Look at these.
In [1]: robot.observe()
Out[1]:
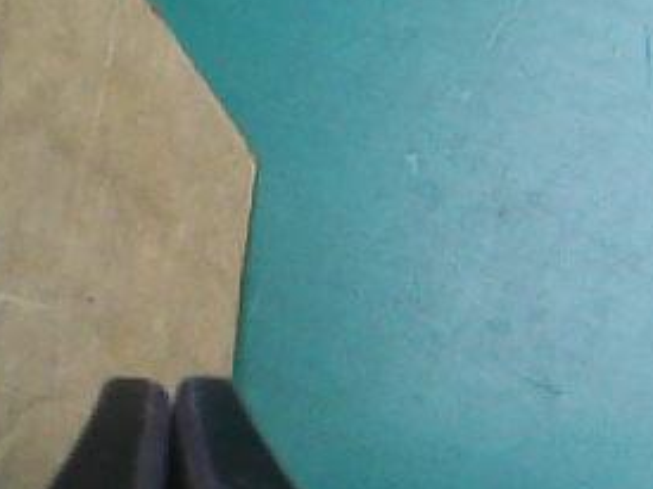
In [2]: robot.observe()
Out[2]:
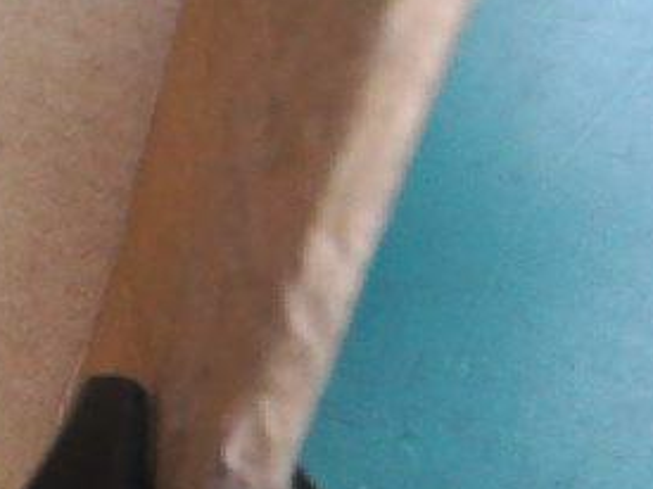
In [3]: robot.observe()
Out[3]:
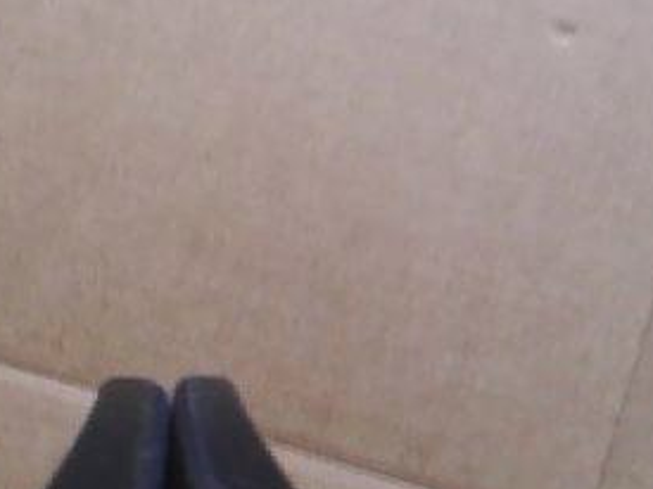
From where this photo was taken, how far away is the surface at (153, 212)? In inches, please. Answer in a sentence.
The camera is 10.6 in from the surface at (153, 212).

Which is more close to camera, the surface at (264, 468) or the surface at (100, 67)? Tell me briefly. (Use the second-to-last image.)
The surface at (264, 468).

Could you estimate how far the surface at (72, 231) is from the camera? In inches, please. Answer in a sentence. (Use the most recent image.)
The camera is 10.5 in from the surface at (72, 231).

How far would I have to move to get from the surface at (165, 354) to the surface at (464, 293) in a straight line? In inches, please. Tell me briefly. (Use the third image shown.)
Roughly 2.8 in.

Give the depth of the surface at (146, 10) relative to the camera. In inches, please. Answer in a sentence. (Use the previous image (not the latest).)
The camera is 6.5 in from the surface at (146, 10).

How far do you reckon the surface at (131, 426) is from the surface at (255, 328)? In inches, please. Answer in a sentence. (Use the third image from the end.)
I'd say 4.9 in.

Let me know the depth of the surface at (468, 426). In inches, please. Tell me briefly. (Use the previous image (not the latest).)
Depth: 7.3 in.

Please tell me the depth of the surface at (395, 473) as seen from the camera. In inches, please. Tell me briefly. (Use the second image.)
Approximately 7.4 in.

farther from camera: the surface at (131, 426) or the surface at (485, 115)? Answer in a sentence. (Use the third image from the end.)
The surface at (485, 115) is farther.

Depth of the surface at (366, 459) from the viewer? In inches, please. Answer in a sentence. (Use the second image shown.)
It's about 7.4 in away.

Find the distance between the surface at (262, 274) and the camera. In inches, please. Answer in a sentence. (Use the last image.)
I'd estimate 10.7 in.

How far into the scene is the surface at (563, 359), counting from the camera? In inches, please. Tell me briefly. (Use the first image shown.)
Depth: 8.7 in.

